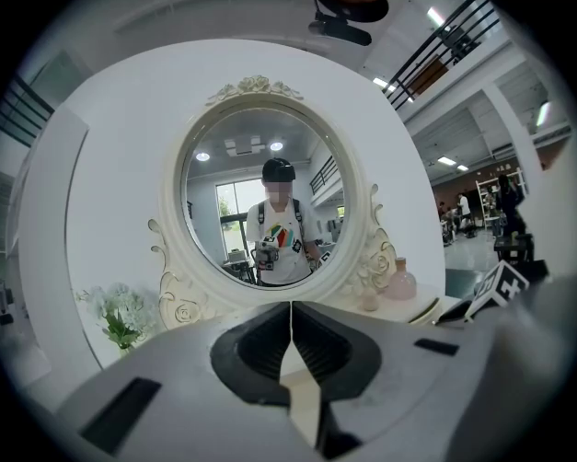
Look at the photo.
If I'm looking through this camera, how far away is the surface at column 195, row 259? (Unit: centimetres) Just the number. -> 26
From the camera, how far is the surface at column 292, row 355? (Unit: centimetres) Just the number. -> 20
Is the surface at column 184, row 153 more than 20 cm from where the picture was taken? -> Yes
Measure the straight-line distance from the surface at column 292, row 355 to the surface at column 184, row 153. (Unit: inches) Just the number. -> 21
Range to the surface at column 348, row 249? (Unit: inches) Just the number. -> 13
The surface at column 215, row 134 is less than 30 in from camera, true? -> Yes
